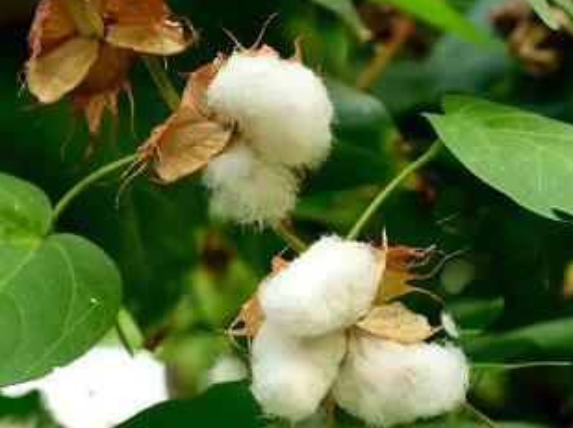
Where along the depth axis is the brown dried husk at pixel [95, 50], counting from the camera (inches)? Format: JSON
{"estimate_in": 23.6}

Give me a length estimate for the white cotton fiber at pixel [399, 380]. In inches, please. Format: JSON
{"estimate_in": 1.2}

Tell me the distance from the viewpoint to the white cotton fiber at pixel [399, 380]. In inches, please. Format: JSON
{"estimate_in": 21.0}

